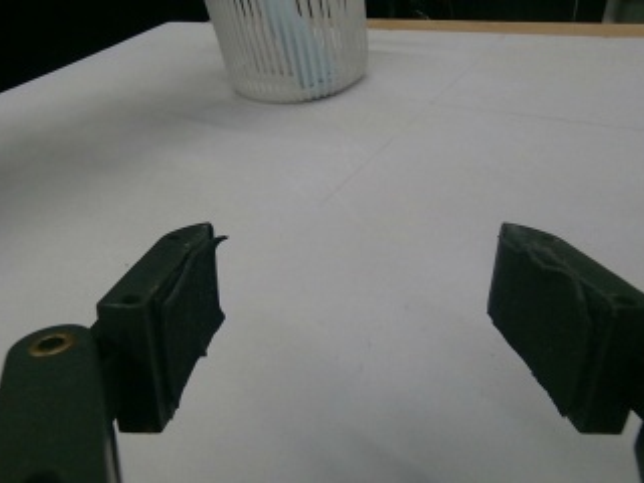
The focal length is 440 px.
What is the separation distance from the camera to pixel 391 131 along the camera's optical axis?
0.29 m

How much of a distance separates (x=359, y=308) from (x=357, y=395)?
3.9cm

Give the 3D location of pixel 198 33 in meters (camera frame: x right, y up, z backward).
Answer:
(-0.165, 0.278, -0.579)

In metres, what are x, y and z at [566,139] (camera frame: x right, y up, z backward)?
(0.139, 0.058, -0.248)

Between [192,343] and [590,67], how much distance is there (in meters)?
0.35

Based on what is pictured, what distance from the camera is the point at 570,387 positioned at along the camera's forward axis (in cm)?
7.8

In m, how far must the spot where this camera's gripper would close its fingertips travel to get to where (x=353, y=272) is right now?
0.09

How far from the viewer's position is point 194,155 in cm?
31.0

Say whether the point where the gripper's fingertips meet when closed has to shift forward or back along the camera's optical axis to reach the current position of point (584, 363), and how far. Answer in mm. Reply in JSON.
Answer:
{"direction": "back", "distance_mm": 38}

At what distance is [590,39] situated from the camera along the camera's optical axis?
0.35 metres

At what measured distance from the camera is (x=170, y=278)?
0.08m

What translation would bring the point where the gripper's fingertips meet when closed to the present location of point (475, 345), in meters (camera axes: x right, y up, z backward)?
(0.049, -0.030, -0.049)

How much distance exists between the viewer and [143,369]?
7.2 cm

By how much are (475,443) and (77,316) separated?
181mm

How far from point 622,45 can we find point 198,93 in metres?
0.35

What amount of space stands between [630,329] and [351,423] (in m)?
0.10

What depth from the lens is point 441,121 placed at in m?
0.29

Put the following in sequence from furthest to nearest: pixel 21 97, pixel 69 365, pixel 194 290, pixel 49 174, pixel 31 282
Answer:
pixel 21 97, pixel 49 174, pixel 31 282, pixel 194 290, pixel 69 365

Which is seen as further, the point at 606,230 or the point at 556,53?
the point at 556,53

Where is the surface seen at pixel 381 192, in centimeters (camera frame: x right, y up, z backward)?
(3.3, 2.7, -24.1)

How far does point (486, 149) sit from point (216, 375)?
0.632 feet

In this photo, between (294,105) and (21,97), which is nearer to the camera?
(294,105)

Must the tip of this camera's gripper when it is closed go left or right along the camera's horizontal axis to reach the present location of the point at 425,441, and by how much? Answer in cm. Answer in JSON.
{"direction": "right", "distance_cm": 2.5}

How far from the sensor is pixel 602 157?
0.753 feet

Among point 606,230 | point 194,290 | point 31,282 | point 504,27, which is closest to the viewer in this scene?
point 194,290

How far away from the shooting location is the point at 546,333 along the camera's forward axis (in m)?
0.08

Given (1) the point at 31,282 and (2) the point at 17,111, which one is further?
(2) the point at 17,111
